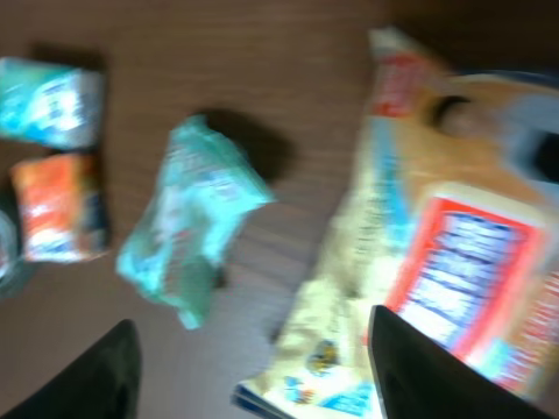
The gripper's remaining advance to be level with the mint-green packet at (x=212, y=190) is 0.119 meters.
The arm's lateral step to align the jaws with the mint-green packet at (x=212, y=190) is 0.018 meters to the left.
